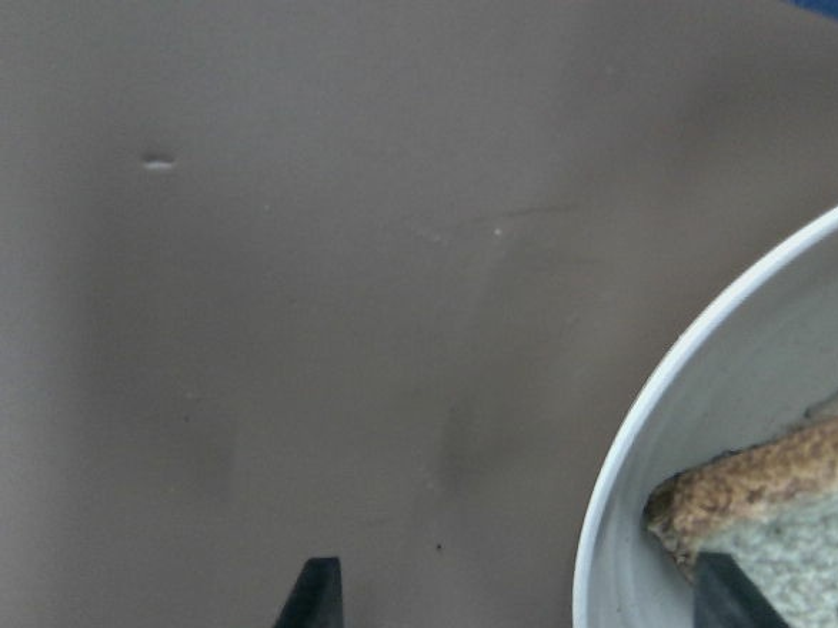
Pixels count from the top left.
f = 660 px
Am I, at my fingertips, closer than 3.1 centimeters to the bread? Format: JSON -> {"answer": false}
